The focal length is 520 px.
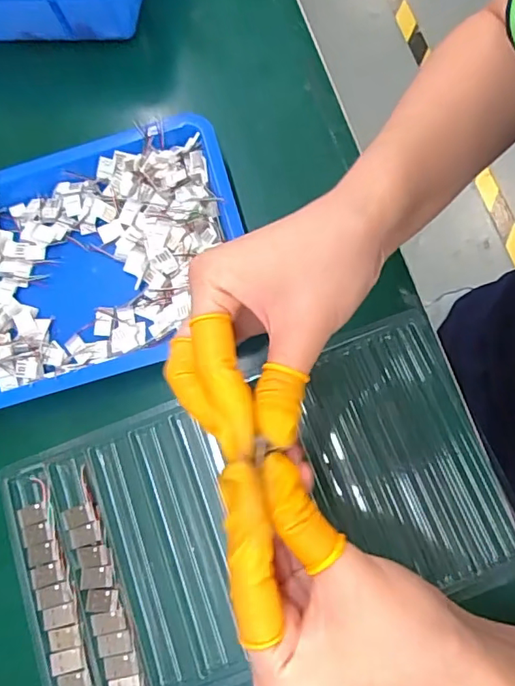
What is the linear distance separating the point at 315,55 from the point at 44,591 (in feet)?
1.384

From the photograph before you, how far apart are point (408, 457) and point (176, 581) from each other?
0.528ft

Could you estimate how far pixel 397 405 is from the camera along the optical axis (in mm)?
329

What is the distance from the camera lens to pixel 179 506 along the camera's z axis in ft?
1.061

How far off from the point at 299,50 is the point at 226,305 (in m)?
0.286

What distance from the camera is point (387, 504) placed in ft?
1.032

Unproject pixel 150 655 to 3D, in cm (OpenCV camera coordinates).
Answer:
(-6.2, 18.1, 29.5)

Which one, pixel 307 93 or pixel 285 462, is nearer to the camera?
pixel 285 462

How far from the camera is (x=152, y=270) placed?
1.161ft

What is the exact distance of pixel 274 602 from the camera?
0.623 feet

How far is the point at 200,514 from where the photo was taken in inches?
12.71

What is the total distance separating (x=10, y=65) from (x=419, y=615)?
505 millimetres

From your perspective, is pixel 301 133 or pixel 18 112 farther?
pixel 18 112

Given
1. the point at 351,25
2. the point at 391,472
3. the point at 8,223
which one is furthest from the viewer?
the point at 351,25

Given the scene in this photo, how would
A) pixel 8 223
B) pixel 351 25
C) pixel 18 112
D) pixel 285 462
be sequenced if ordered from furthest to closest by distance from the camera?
pixel 351 25
pixel 18 112
pixel 8 223
pixel 285 462

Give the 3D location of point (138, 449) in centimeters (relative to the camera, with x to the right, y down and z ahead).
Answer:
(-7.7, 6.9, 33.1)

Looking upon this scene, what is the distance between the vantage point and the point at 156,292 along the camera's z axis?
351 mm

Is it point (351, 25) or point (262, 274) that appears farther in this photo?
point (351, 25)

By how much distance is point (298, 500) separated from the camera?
203 mm

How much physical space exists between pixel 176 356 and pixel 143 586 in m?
0.162

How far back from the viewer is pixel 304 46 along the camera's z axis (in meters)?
0.406

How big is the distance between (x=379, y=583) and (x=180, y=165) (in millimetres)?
299

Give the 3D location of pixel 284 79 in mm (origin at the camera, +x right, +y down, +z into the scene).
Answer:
(21, -203, 402)
